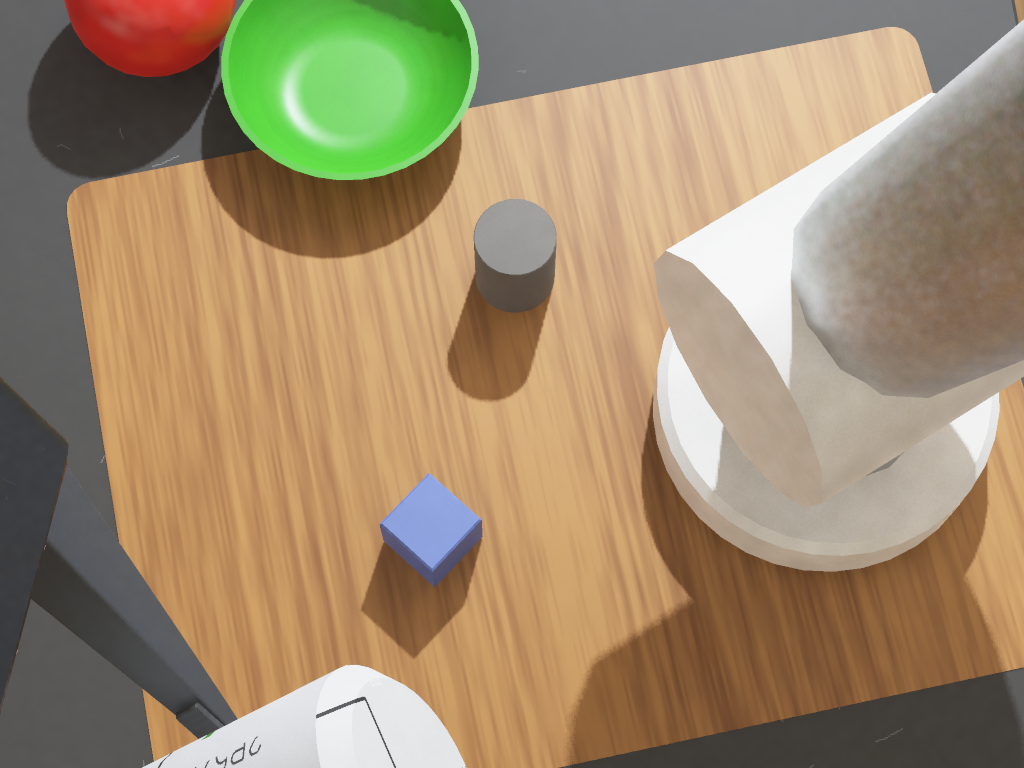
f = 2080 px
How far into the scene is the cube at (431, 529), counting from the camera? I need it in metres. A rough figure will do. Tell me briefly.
The cube at (431, 529) sits 0.82 meters from the camera.
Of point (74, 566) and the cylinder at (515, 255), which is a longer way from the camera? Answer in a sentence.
Looking at point (74, 566) and the cylinder at (515, 255), the one further back is the cylinder at (515, 255).
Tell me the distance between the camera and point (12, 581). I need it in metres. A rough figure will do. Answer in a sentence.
In this image, the depth of point (12, 581) is roughly 0.46 meters.
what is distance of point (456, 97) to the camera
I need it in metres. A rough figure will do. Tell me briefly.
Point (456, 97) is at a depth of 0.89 meters.
